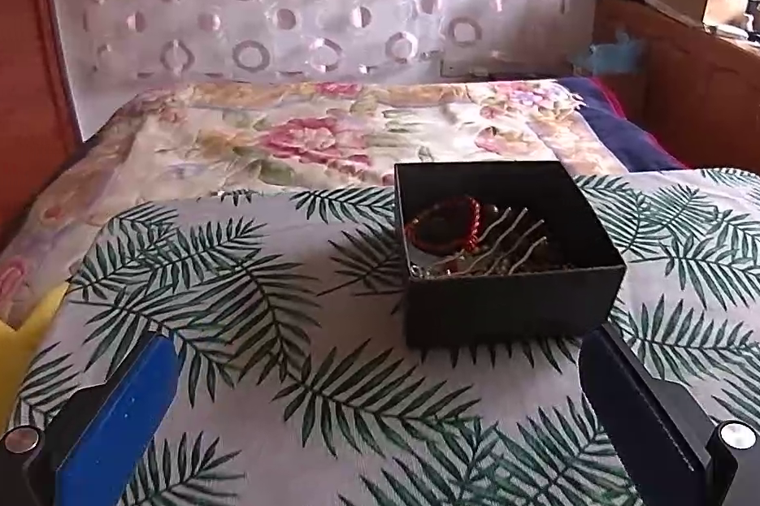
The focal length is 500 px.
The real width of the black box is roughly 137 millimetres.
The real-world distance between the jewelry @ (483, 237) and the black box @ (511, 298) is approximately 68 millimetres.
